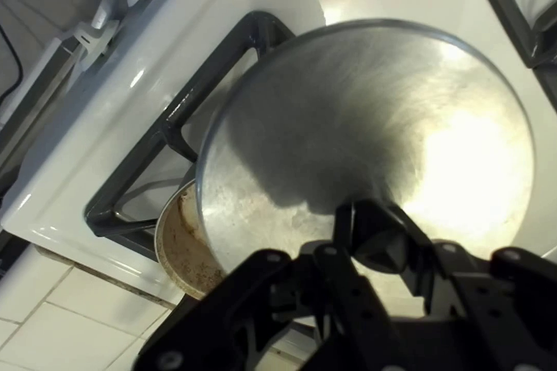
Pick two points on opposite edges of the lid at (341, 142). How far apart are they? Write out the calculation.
True size ~ 14.0 cm
Edge pixels: (202, 150), (530, 133)
Size in pixels = sqrt((530 - 202)**2 + (150 - 133)**2) = 328 px
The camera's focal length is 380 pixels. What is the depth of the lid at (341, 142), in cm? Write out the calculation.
Depth = focal length * true size / size in pixels = 380 * 14.0 / 328 = 16.2 cm
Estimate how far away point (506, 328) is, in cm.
8.3
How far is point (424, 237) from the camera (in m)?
0.14
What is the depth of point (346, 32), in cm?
14.4
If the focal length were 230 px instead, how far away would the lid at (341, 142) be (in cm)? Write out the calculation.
Depth = focal length * true size / size in pixels = 230 * 14.0 / 328 = 9.8 cm
